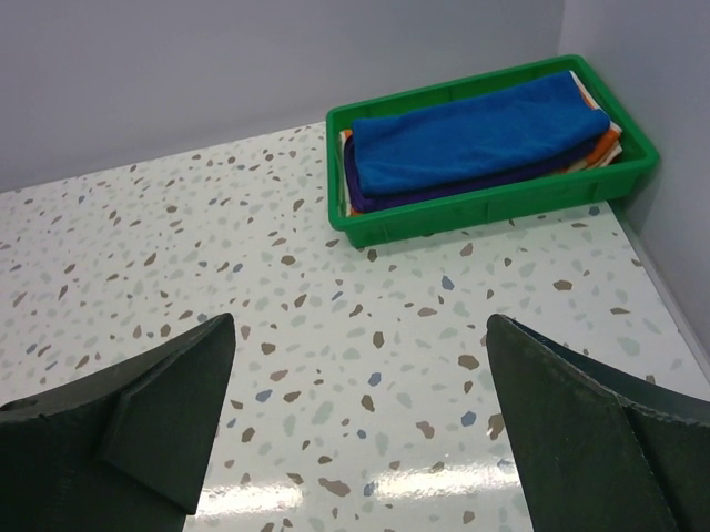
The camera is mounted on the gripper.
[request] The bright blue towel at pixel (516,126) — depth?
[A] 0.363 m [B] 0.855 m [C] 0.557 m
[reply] C
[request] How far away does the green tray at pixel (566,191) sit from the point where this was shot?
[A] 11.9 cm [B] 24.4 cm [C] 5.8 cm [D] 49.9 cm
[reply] D
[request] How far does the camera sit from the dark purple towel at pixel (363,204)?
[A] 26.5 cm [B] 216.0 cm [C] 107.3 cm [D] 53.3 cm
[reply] D
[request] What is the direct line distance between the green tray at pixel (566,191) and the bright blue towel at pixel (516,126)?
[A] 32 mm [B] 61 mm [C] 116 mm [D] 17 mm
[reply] C
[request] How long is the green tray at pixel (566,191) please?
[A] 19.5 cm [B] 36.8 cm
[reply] B
